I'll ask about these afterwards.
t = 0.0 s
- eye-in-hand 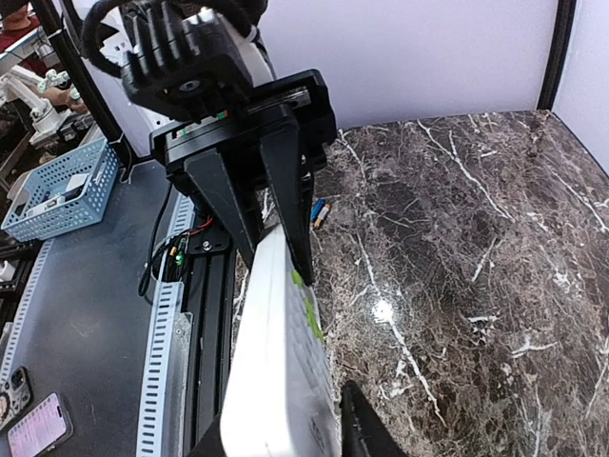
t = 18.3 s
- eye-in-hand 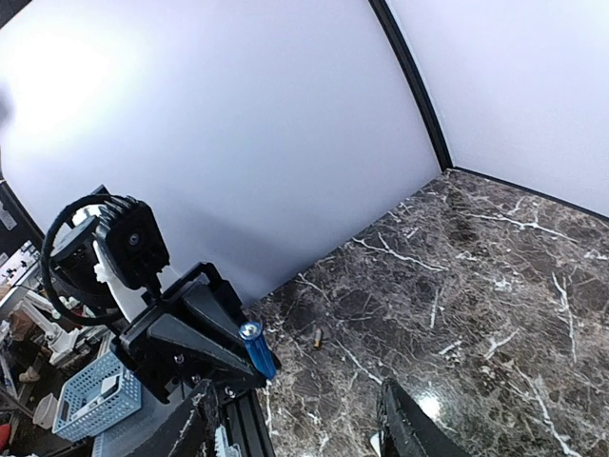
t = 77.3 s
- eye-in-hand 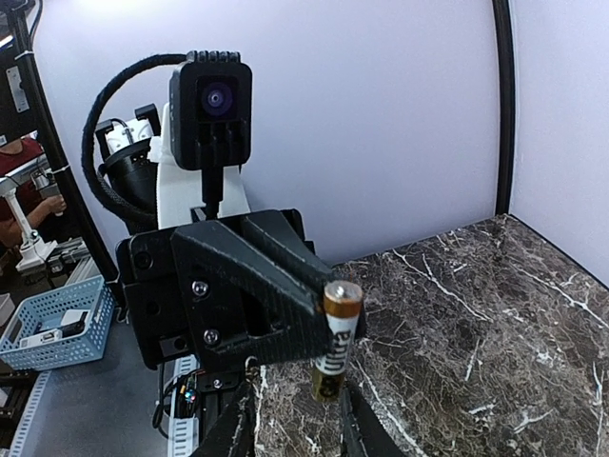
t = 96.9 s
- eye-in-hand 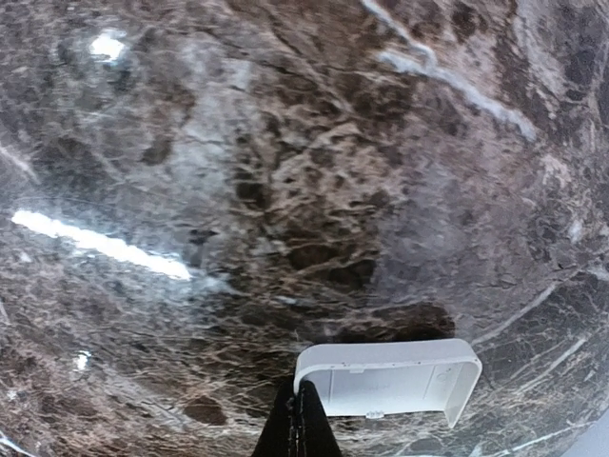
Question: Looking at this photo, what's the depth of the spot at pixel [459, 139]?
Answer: roughly 0.068m

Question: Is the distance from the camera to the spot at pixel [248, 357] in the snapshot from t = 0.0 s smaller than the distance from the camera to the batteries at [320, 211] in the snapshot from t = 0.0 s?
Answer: yes

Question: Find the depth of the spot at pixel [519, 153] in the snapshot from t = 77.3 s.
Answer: roughly 0.674m

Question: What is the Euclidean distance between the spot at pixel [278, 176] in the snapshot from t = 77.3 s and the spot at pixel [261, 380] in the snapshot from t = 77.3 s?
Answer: roughly 0.384m

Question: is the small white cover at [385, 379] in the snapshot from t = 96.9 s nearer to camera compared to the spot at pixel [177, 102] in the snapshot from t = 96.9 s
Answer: no

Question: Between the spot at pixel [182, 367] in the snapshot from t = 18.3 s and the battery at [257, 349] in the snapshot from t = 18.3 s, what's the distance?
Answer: roughly 0.080m

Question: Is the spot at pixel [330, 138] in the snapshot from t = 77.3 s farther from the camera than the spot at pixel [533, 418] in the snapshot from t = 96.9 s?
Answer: yes

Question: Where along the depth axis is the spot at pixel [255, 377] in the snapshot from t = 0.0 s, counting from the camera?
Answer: roughly 0.070m

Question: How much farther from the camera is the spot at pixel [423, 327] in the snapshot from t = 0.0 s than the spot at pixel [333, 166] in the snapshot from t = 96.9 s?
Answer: 0.288m

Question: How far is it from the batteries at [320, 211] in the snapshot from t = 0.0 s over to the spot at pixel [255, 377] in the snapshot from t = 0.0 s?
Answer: roughly 0.427m

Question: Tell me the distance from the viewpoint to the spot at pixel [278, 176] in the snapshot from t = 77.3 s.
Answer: roughly 0.646m

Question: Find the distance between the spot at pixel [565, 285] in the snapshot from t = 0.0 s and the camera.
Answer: roughly 0.337m

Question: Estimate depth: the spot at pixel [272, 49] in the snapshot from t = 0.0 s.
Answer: roughly 0.525m

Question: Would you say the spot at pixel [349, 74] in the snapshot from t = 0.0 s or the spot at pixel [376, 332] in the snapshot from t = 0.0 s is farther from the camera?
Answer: the spot at pixel [349, 74] in the snapshot from t = 0.0 s

